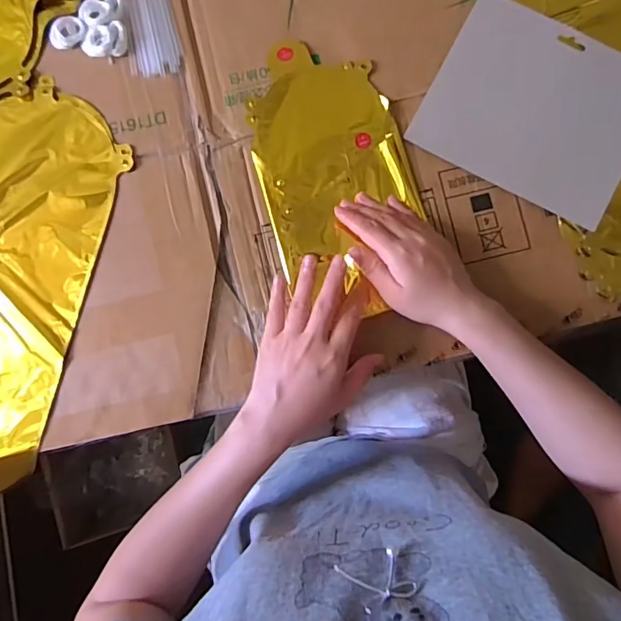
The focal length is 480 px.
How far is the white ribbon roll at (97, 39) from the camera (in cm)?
45.5
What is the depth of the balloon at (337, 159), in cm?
44.6
